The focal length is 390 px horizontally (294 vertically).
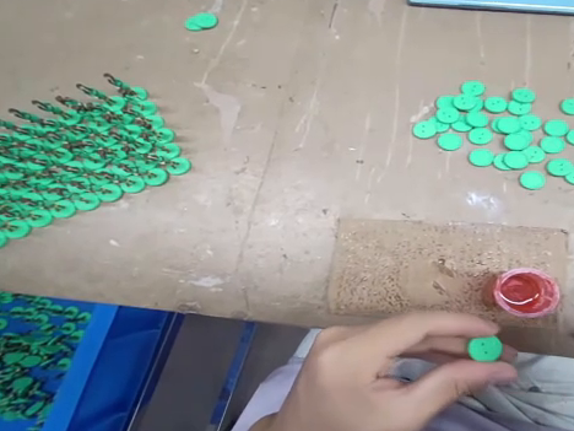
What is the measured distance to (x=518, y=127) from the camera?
256mm

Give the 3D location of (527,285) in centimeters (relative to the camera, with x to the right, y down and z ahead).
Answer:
(15.9, 6.3, 23.1)

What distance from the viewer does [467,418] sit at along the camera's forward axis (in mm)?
306

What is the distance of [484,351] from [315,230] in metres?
0.15

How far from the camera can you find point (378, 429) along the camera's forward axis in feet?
0.56

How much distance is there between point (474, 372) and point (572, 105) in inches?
10.07

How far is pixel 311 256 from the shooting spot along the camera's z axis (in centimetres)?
28.2

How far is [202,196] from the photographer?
31.2cm

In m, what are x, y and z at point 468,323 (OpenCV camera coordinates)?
(0.085, 0.068, 0.171)

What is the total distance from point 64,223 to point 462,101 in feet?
1.05

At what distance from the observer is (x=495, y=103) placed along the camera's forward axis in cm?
26.3

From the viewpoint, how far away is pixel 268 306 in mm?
284

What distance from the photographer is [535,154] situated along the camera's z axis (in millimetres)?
250

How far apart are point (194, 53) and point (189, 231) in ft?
0.63

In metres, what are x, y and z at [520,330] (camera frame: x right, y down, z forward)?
(0.153, 0.102, 0.233)

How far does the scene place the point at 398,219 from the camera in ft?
0.88
